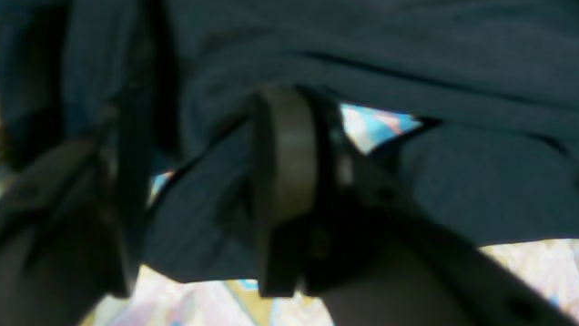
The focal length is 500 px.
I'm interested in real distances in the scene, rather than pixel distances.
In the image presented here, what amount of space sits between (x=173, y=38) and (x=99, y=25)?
0.03 meters

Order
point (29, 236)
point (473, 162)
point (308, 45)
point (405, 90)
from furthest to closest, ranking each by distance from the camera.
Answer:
point (473, 162) → point (405, 90) → point (308, 45) → point (29, 236)

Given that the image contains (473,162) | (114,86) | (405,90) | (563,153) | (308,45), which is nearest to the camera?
(114,86)

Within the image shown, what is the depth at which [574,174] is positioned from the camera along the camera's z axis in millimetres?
315

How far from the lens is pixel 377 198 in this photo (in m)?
0.08

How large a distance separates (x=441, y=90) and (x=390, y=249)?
176 millimetres

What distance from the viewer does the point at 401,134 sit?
0.773ft

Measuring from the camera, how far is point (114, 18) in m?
0.15

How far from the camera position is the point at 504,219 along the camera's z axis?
0.29 metres

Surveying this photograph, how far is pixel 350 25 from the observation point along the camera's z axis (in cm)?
20.9

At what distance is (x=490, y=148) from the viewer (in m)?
0.27

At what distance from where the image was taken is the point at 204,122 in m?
0.18

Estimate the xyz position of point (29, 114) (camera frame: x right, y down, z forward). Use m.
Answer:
(-0.082, -0.015, 0.145)

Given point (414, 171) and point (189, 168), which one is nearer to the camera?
point (189, 168)

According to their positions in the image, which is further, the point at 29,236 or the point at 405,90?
the point at 405,90

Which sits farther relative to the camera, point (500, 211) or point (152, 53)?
point (500, 211)

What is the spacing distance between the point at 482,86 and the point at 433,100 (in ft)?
0.10

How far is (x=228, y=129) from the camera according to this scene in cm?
18.5

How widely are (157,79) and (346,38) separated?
3.24 inches

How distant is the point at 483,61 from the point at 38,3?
0.664 ft

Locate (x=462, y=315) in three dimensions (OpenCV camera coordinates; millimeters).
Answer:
(21, 18, 64)

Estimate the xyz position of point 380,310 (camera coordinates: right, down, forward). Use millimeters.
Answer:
(14, 24, 84)
